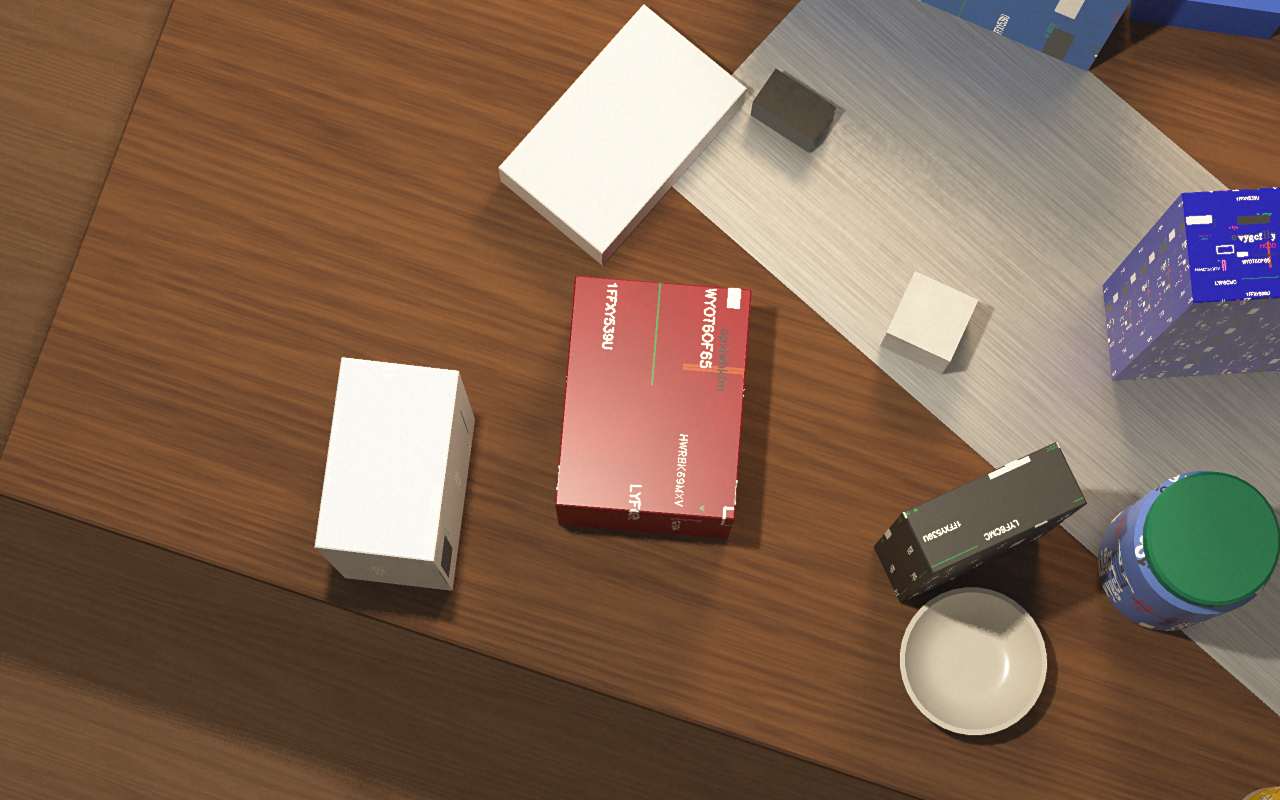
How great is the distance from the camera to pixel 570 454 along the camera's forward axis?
1407 millimetres

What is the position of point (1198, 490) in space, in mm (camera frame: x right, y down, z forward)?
(304, 49, 1361)

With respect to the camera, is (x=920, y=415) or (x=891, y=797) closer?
(x=920, y=415)

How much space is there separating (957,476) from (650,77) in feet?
0.991

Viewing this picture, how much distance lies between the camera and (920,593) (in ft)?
4.846

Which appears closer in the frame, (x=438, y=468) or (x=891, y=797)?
(x=438, y=468)

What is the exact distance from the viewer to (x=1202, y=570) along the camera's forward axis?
4.440ft

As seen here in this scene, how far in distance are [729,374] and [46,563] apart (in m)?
1.027

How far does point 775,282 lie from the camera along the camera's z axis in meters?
1.515

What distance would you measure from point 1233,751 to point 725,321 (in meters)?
0.394

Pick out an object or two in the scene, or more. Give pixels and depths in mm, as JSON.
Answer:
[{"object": "jar", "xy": [1189, 551], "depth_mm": 1355}]

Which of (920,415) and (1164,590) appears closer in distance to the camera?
(1164,590)

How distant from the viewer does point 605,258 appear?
1.506 meters

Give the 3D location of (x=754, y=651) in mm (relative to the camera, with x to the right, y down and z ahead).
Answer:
(68, 148, 1476)

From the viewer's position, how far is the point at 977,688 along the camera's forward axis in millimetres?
1469

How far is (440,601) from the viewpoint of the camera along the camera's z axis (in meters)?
1.479

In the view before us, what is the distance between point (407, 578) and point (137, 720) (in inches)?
33.97

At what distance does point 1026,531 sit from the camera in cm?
133.1
